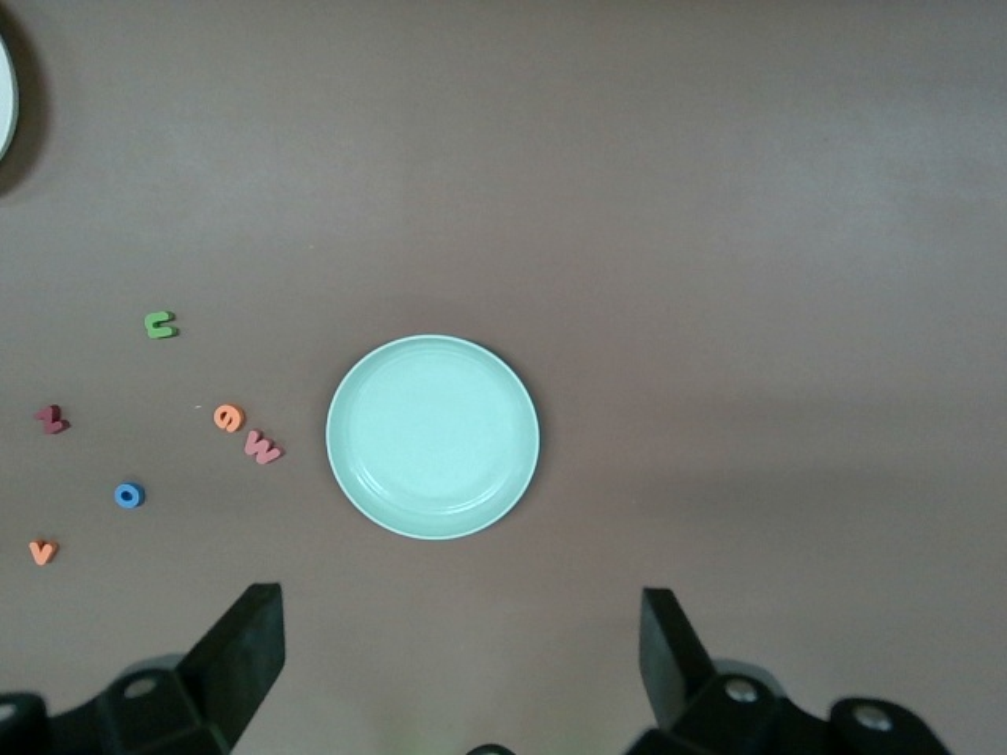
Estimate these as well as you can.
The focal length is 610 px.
How wide does the plate at (431, 428) measure? [millimeters] 199
Quick one: depth of the plate at (431, 428)? [millimeters] 585
